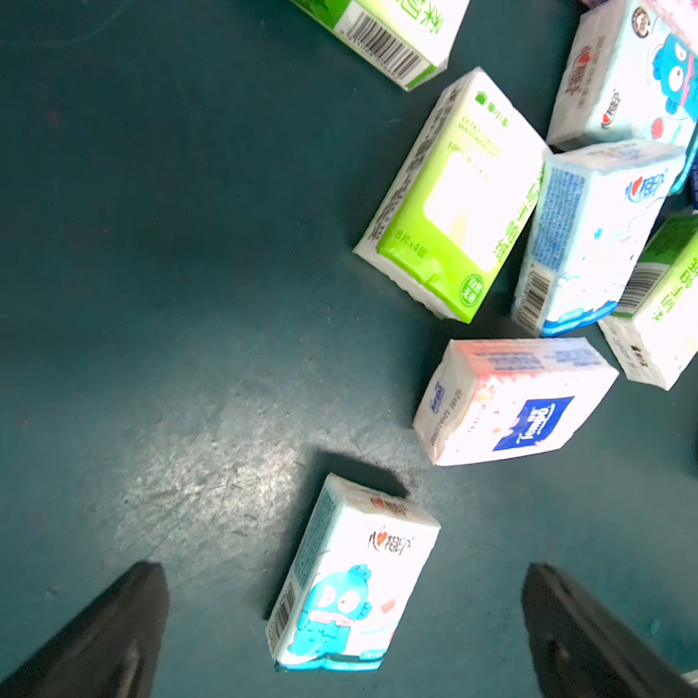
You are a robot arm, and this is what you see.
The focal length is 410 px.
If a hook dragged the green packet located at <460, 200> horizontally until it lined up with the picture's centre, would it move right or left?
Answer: left
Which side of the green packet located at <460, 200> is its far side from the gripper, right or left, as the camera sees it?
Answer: right
